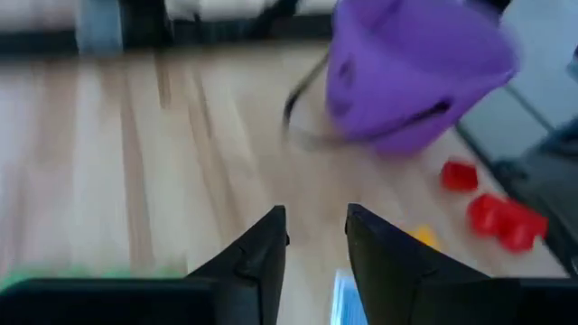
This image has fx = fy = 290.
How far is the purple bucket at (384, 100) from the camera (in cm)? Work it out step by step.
True size: about 18.5 cm
Opposite edges: (328, 77), (511, 77)
Size in the image = 511 - 328 = 183 px
Distance from the camera = focal length * true size / size in the image = 290 * 18.5 / 183 = 29.3 cm
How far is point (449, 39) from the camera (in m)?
0.349
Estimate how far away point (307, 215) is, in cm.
30.8
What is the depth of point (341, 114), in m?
0.354
